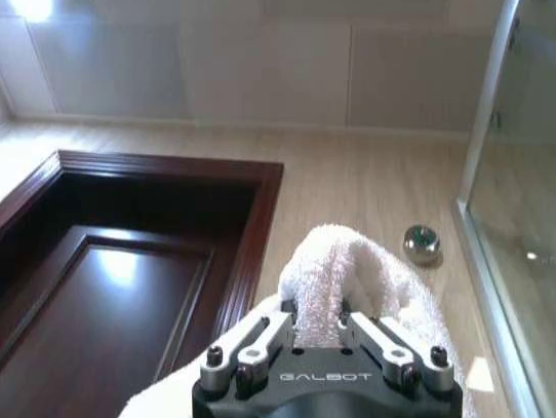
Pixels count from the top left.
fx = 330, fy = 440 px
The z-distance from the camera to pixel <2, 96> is 147.3 cm.
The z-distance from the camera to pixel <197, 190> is 111.3 cm.
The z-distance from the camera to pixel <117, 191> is 117.3 cm.
